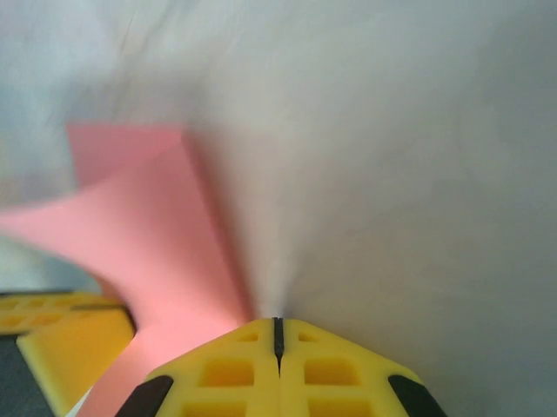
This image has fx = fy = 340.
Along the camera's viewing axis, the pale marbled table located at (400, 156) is 6.4 cm out.
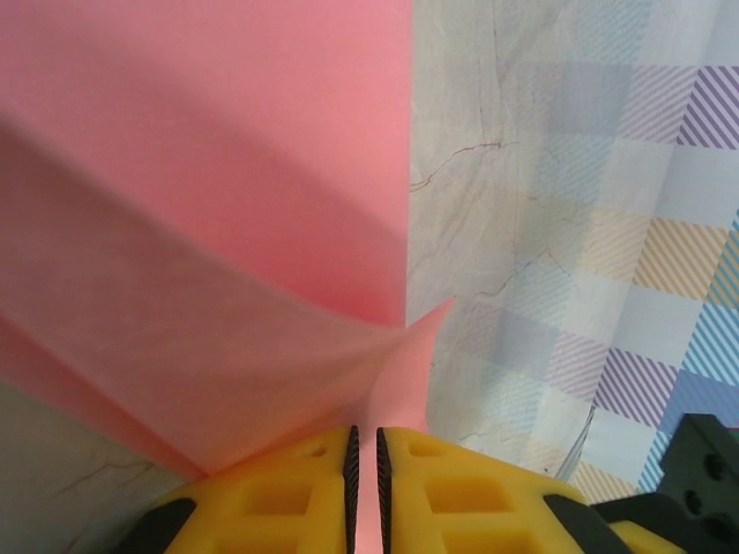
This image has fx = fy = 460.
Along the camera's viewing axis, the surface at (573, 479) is 61.8 cm out.
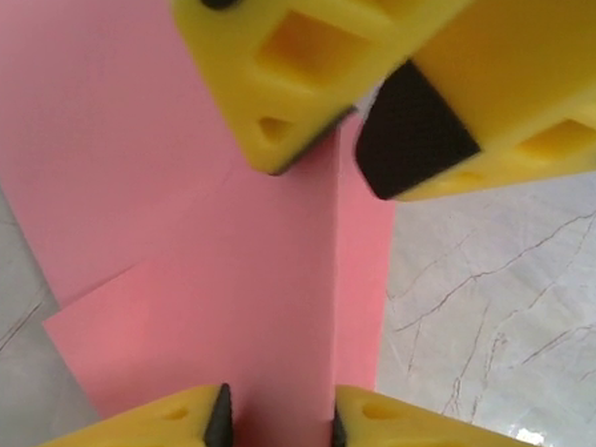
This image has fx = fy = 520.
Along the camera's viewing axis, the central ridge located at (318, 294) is 8.9 cm out.
